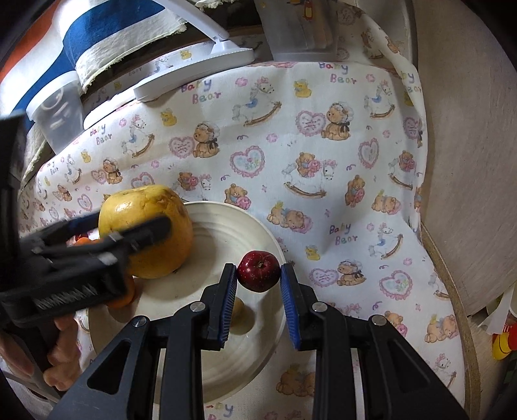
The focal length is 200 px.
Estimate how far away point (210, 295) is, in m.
0.09
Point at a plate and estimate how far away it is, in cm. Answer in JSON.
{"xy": [226, 232], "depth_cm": 19.1}
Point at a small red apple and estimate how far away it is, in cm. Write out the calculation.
Position in the image: (259, 267)
Endpoints: (249, 289), (269, 252)
Span in pixels = sqrt((269 - 249)**2 + (289 - 252)**2) = 42 px
Real span ~ 2.6 cm
Depth = focal length * real span / span in pixels = 200 * 2.6 / 42 = 12.4 cm
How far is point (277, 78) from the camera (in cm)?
14.8
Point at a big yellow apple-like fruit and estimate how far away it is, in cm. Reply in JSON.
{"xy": [130, 207], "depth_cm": 12.6}
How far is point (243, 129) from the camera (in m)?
0.18
